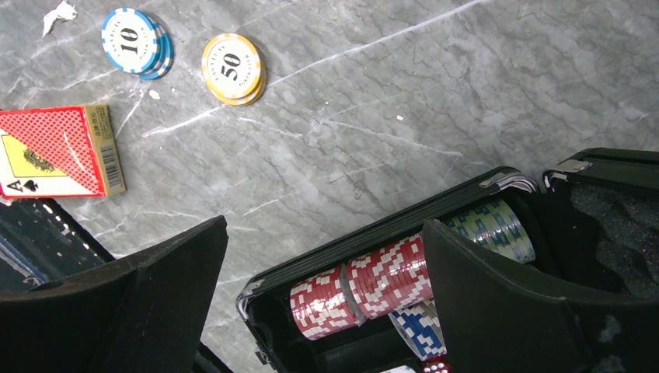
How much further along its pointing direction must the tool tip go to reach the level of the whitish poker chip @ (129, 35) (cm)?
Roughly 13.3 cm.
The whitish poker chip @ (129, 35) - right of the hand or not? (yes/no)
No.
